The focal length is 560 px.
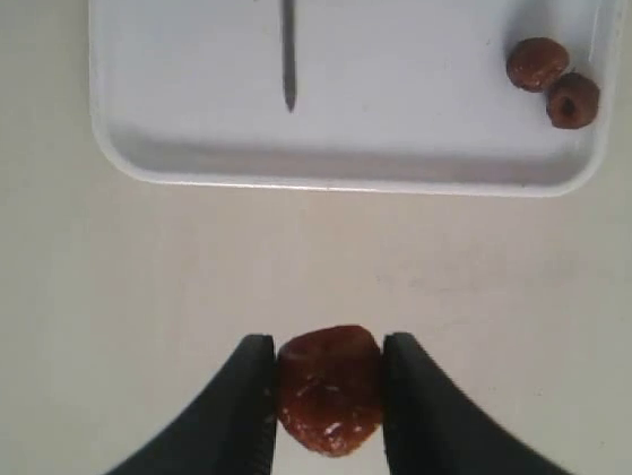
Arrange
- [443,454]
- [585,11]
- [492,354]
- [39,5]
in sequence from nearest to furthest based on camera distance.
[443,454]
[39,5]
[585,11]
[492,354]

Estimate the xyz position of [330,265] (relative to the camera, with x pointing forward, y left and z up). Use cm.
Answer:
(29.7, -0.8, -1.5)

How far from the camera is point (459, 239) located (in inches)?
11.83

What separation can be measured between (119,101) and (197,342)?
0.422 ft

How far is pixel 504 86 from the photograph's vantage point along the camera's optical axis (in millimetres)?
285

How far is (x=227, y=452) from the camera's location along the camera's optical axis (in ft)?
0.246

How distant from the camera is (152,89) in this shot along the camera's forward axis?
27.0cm

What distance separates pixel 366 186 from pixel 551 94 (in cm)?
10.2

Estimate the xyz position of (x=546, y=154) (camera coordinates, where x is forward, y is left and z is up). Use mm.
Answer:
(295, -122, 44)

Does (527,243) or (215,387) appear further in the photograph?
(527,243)

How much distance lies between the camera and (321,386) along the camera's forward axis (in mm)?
110

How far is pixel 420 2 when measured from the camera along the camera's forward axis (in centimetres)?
27.3

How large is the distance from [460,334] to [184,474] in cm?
26.2

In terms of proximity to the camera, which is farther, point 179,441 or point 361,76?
point 361,76

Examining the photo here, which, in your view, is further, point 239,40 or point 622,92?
point 622,92

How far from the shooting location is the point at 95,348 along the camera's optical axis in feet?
0.966

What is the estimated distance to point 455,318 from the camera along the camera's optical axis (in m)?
0.310

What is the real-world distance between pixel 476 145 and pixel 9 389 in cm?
27.3

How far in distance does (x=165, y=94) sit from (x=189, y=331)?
4.81 inches

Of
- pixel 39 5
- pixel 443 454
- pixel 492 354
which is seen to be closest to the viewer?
pixel 443 454

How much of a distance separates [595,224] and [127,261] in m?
0.251

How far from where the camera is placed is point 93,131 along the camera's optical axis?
272 mm

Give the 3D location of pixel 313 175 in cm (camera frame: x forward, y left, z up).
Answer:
(28.5, 0.1, 3.2)
